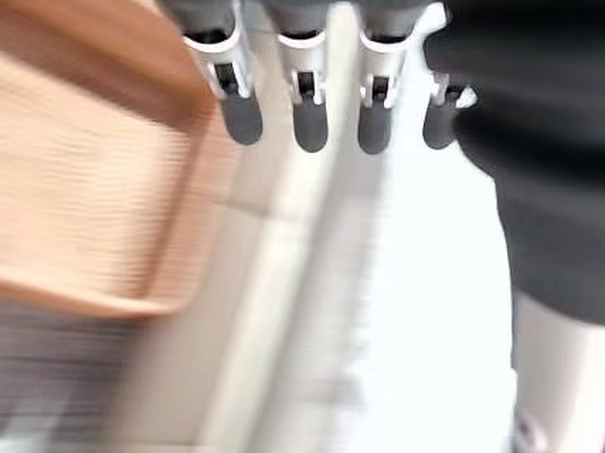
Operator: How far is point (523,300) from me, looking through this camera (centimetres)?
Robot: 10cm
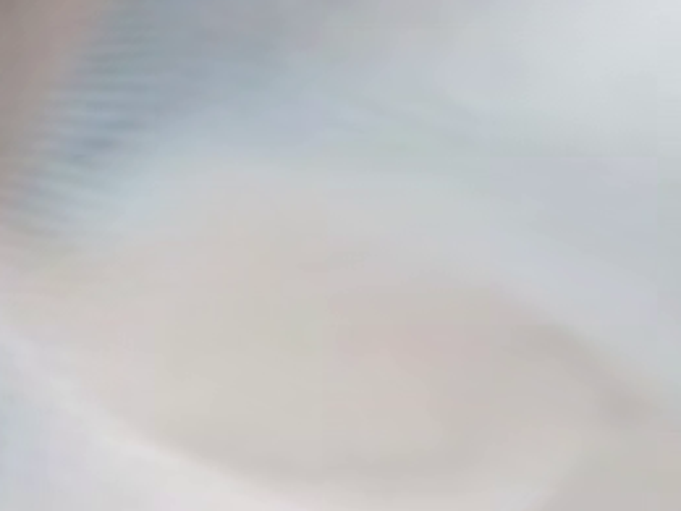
Operator: How far is point (423,119) from me, looking through this camera (centimetres)?
Robot: 7cm
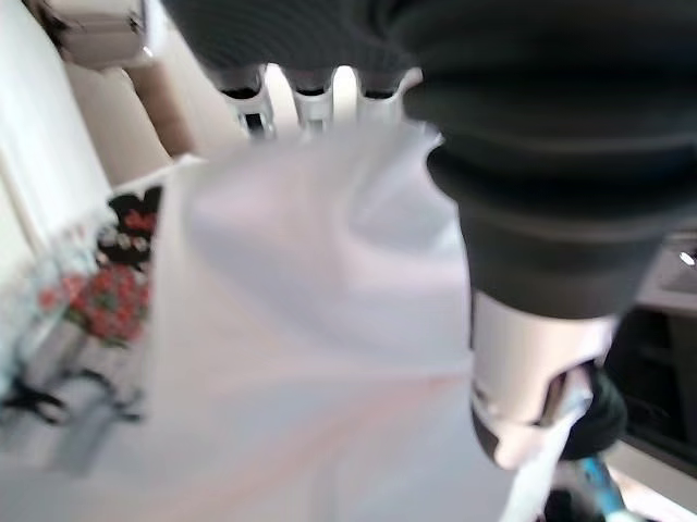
Operator: How far is point (628,283) from me, looking through this camera (centimetres)?
Robot: 7cm
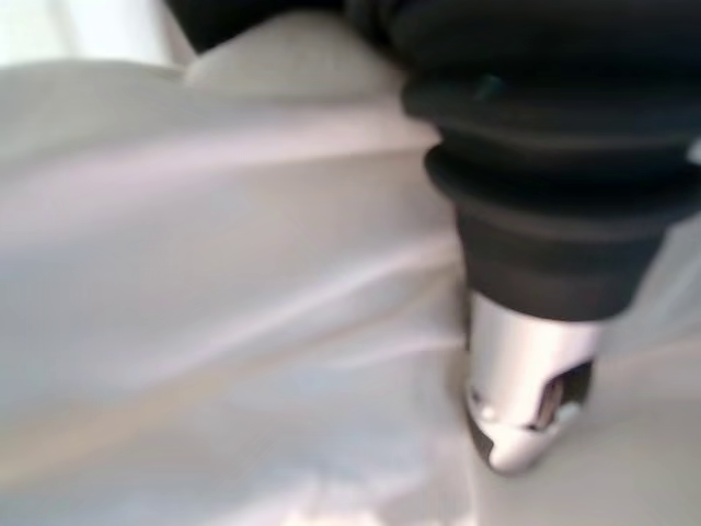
Operator: How far is point (311,71) from me, looking through this camera (centimetres)?
Robot: 9cm
